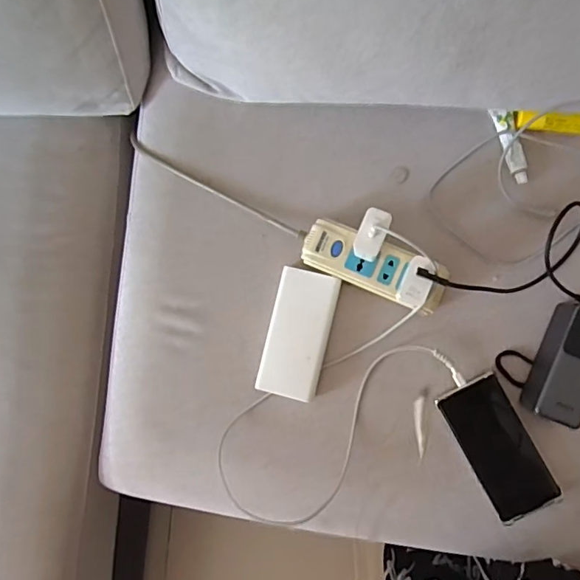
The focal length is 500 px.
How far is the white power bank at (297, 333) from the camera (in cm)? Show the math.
Edges: (313, 272), (283, 397)
True size ≈ 15.6 cm
Size in the image = sqrt((313 - 283)^2 + (397 - 272)^2) = 129 px
Distance from the camera = focal length * true size / size in the image = 500 * 15.6 / 129 = 60.5 cm
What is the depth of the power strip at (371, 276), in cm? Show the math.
Edges: (306, 236), (443, 293)
True size ≈ 17.5 cm
Size in the image = sqrt((443 - 306)^2 + (293 - 236)^2) = 148 px
Distance from the camera = focal length * true size / size in the image = 500 * 17.5 / 148 = 59.1 cm
